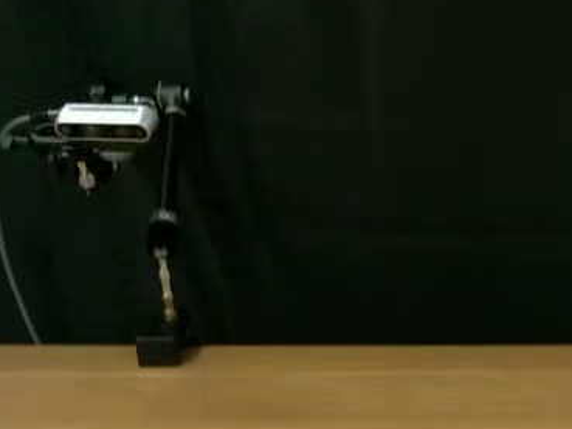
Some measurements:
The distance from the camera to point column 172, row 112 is 29.0 in.
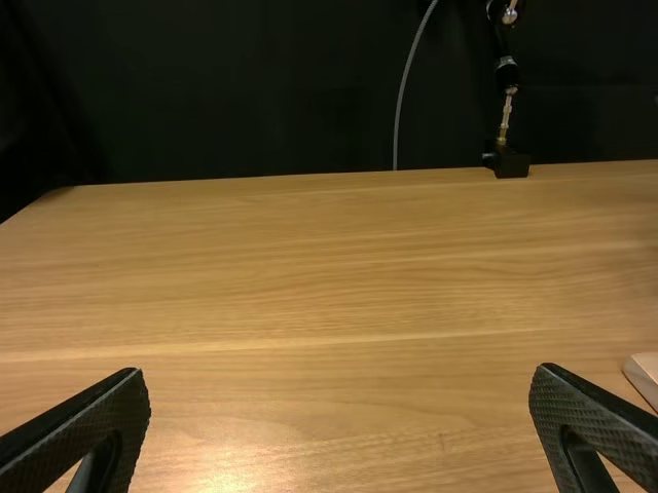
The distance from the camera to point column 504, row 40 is 22.7 in.
